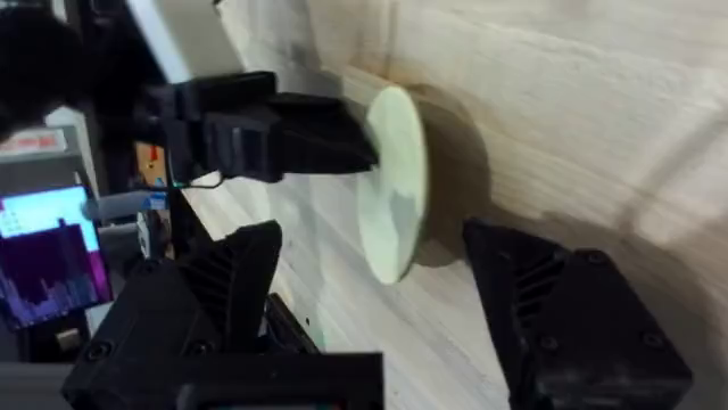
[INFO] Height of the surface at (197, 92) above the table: 10.2 centimetres.
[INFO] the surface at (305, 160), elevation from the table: 5.6 centimetres.
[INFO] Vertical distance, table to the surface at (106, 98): 14.1 centimetres.
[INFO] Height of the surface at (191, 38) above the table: 9.1 centimetres.
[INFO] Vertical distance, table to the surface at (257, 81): 5.2 centimetres.
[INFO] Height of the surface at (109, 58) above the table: 13.6 centimetres.
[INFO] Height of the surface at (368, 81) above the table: 0.0 centimetres.
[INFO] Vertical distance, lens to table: 17.4 centimetres.
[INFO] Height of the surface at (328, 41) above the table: 0.0 centimetres.
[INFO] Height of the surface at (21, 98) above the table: 19.0 centimetres.
